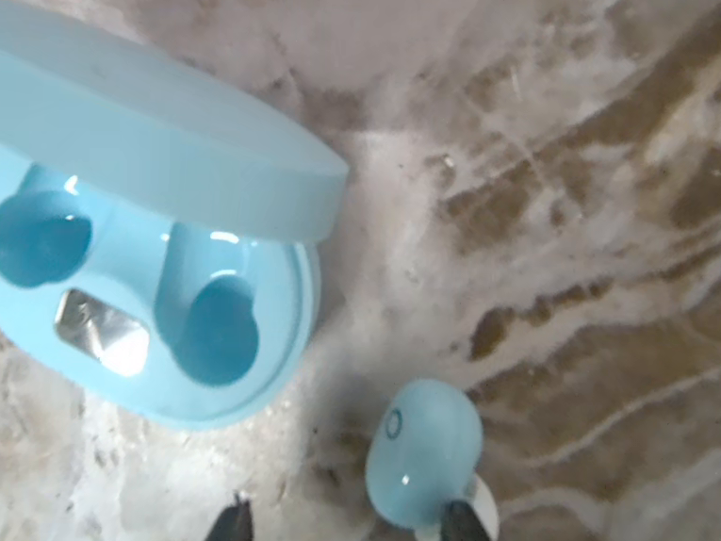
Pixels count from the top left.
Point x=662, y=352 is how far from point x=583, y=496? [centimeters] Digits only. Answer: 2.6
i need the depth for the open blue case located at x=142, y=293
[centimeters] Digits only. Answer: 9.7
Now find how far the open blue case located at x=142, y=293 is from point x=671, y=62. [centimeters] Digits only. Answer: 8.7
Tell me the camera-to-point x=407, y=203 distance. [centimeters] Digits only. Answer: 10.6
